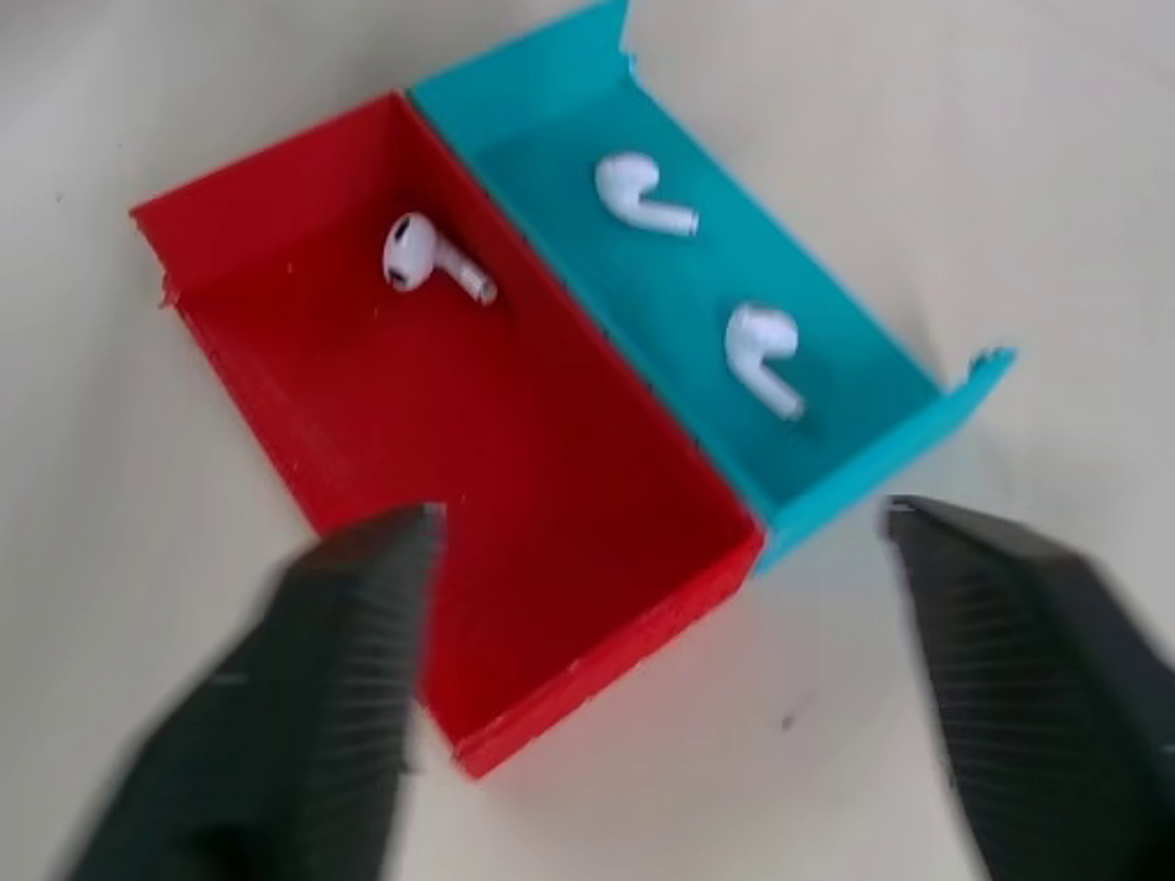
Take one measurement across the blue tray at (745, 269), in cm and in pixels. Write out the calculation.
True size ≈ 17.1 cm
Edge pixels: (560, 20), (895, 472)
Size in pixels = √((895 − 560)² + (472 − 20)²) = 563 px
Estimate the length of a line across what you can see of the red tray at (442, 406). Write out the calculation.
True size ≈ 9.1 cm
Edge pixels: (297, 499), (586, 316)
Size in pixels = √((586 − 297)² + (499 − 316)²) = 342 px
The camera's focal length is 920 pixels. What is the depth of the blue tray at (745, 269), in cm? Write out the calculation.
Distance from the camera = focal length × true size / size in pixels = 920 × 17.1 / 563 = 27.9 cm
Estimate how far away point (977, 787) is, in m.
0.081
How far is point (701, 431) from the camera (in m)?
0.221
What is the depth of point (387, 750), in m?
0.077
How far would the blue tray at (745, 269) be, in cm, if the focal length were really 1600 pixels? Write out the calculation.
Distance from the camera = focal length × true size / size in pixels = 1600 × 17.1 / 563 = 48.6 cm
